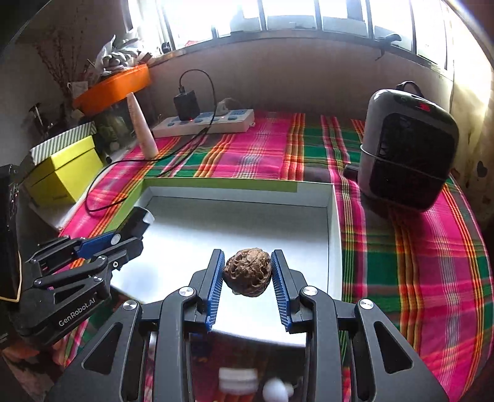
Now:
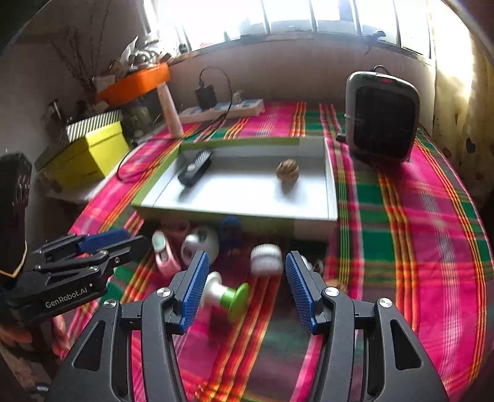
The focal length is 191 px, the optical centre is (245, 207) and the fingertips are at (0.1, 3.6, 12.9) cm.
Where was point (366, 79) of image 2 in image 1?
[397, 103]
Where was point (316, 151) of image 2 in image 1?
[317, 201]
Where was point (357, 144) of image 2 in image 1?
[374, 190]
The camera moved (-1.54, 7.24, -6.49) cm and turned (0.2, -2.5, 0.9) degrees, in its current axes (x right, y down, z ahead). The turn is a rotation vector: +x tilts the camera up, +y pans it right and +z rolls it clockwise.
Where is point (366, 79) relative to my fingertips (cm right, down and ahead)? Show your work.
In image 1: (397, 103)
Lens distortion: significant, but it mostly cancels in the depth
Corrected for the turn = (397, 103) rotated by (-0.2, 2.5, -0.9) degrees = (409, 98)
Disparity in x = 409 − 366 = 43 px
Pixels from centre = 409 − 245 = 164 px
Depth = (focal length × move right − pixels from centre × move ahead) ÷ disparity = (191 × (-1.54) − 164 × (-6.49)) ÷ 43 = (-294.14 − (-1064.36)) ÷ 43 = 770.22 ÷ 43 = 17.9 cm
Right of the camera ≈ 16.9 cm
Down from the camera ≈ -17.8 cm
From the fingertips = (right, down, depth) − fingertips = (16.9, -17.8, 17.9) − (0.1, 3.6, 12.9) = (16.8, -21.4, 5.0) cm
Would closing now pinch that exact spot? no
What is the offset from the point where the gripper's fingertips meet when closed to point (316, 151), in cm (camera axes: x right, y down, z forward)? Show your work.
In image 1: (317, 201)
Lens distortion: too large to triangulate
Estimated depth ≈ 25.6 cm
Right of the camera ≈ 10.3 cm
Down from the camera ≈ -8.1 cm
From the fingertips = (right, down, depth) − fingertips = (10.3, -8.1, 25.6) − (0.1, 3.6, 12.9) = (10.2, -11.7, 12.7) cm
Would closing now pinch that exact spot? no
